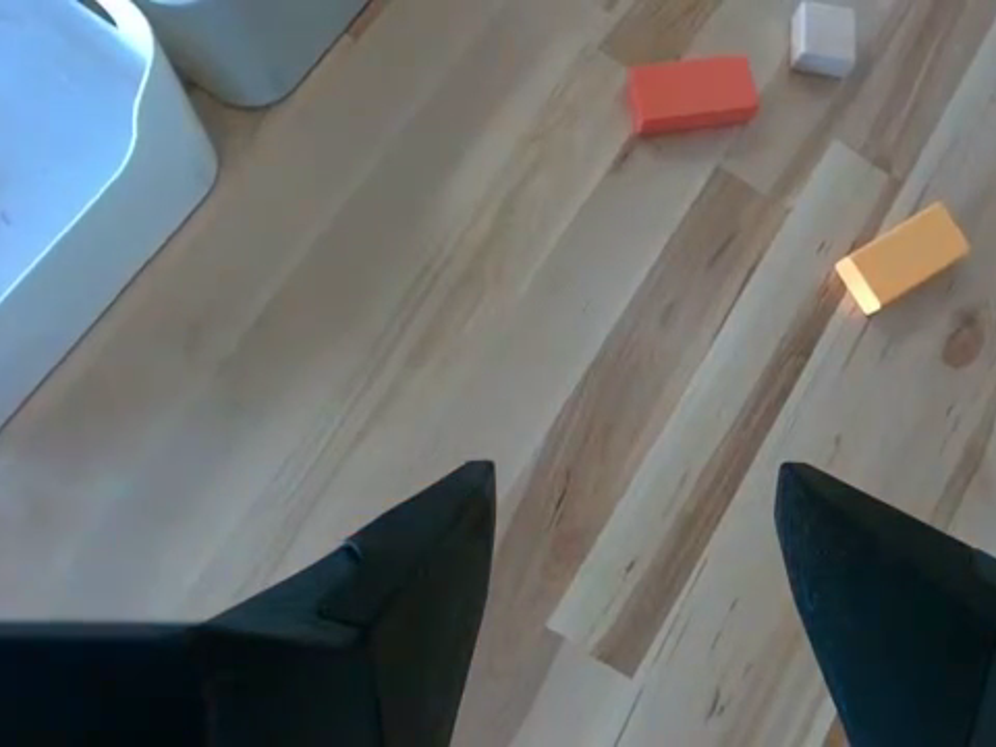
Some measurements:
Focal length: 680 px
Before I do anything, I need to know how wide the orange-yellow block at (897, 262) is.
About 2.8 cm
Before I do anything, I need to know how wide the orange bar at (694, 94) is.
About 3.2 cm
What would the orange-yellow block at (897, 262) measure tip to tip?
About 6.3 cm
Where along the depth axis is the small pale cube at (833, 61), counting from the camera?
About 33.9 cm
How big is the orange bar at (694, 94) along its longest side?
About 6.0 cm
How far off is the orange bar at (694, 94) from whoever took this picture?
About 32.1 cm
